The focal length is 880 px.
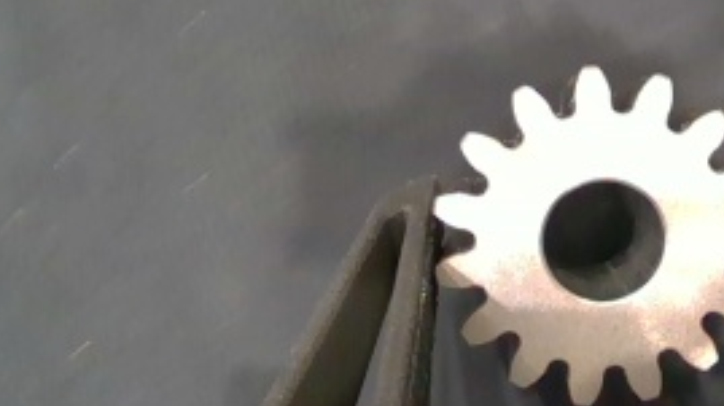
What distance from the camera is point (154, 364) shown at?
143mm

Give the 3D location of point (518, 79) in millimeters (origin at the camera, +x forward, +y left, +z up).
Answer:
(131, -24, 19)

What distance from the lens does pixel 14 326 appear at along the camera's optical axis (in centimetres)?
14.5

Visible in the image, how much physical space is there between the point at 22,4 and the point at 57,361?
54 mm

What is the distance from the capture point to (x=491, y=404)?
0.454ft

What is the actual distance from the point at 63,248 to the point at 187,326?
22mm

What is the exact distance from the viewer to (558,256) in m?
0.125

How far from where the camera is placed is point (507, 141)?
132mm

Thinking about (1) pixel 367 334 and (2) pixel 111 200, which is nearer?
(1) pixel 367 334

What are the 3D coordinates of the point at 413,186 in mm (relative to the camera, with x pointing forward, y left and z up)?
(122, -8, 2)

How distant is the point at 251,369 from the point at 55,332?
3.0cm

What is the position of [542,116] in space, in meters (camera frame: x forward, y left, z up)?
(0.110, -0.023, 0.011)

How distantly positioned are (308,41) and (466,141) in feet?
0.115

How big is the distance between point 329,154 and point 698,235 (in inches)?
2.24

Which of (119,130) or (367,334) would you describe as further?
(119,130)

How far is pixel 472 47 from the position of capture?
0.132 metres

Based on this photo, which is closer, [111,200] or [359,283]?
[359,283]

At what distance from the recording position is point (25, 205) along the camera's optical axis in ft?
0.466

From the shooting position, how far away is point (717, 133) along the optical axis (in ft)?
0.351

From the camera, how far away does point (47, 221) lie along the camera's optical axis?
0.142m
